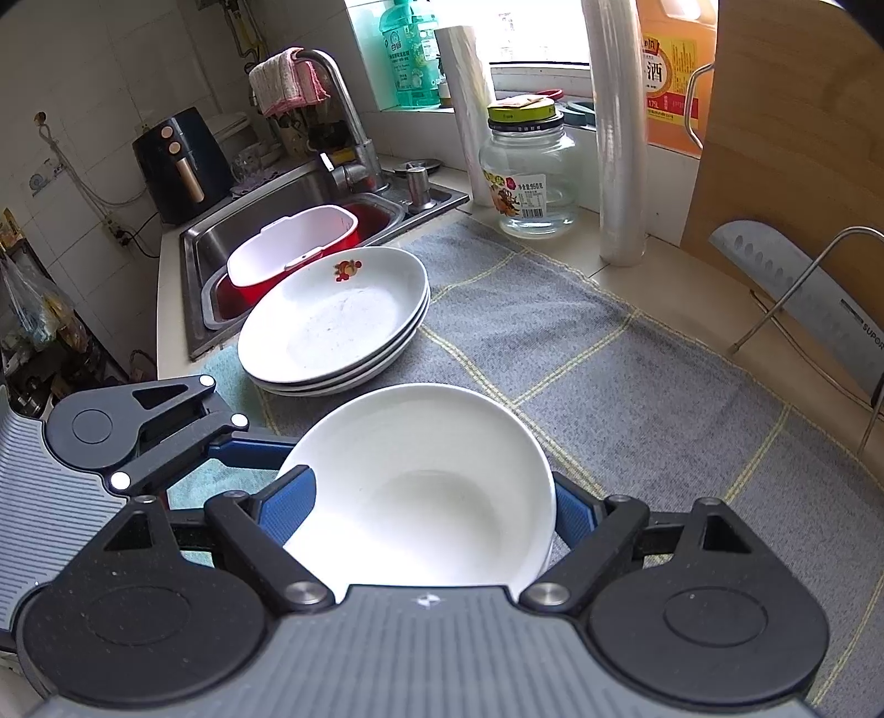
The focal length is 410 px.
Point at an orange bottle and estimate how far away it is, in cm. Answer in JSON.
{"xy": [667, 73], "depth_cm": 25.4}
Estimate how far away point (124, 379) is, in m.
1.608
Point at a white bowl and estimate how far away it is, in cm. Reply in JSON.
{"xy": [317, 325], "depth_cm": 38.1}
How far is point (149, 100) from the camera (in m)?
1.133
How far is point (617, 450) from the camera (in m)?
0.243
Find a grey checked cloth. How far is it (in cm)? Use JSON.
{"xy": [630, 407], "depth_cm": 26.1}
